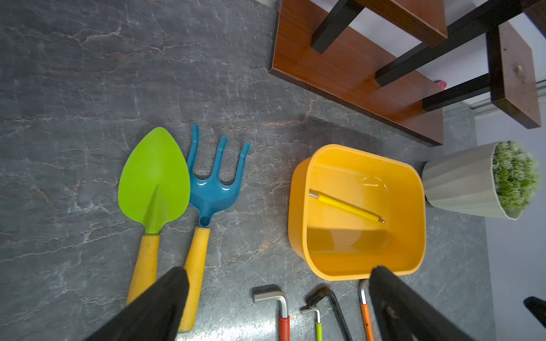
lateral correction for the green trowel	Left
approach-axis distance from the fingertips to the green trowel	12.7 centimeters
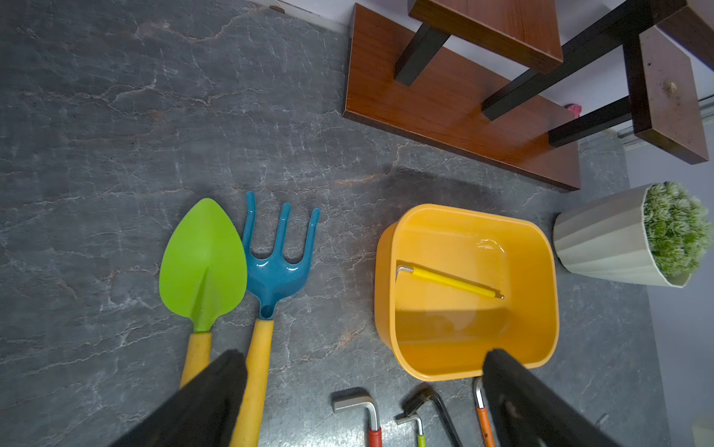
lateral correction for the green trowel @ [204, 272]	Left
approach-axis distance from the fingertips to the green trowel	12.6 centimeters
